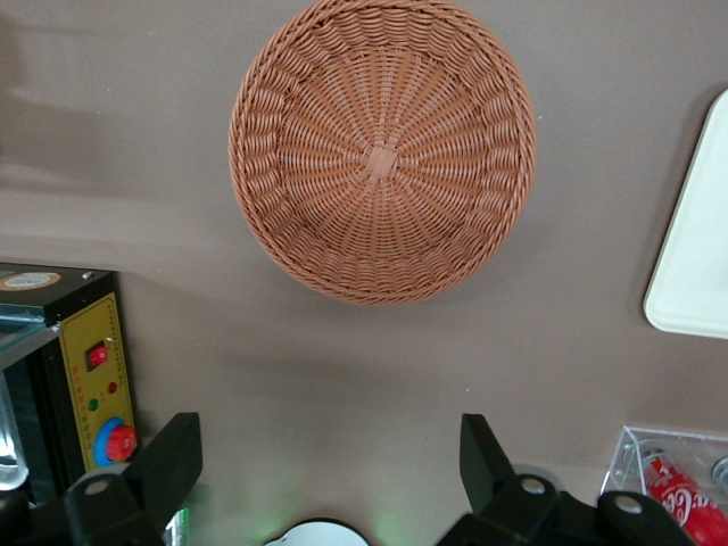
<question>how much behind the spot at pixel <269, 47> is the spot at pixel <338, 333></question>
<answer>The range offset of the spot at pixel <338, 333> beyond the spot at pixel <269, 47> is 154 millimeters.</answer>
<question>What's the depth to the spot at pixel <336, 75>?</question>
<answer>The spot at pixel <336, 75> sits 441 millimeters from the camera.</answer>
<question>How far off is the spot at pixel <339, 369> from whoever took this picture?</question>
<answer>The range from the camera to the spot at pixel <339, 369> is 563 millimeters.</answer>
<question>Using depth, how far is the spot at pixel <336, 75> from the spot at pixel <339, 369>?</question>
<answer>The spot at pixel <339, 369> lies at a distance from the spot at pixel <336, 75> of about 341 millimeters.</answer>
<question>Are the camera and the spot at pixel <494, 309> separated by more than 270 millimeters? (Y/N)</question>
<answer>Y</answer>
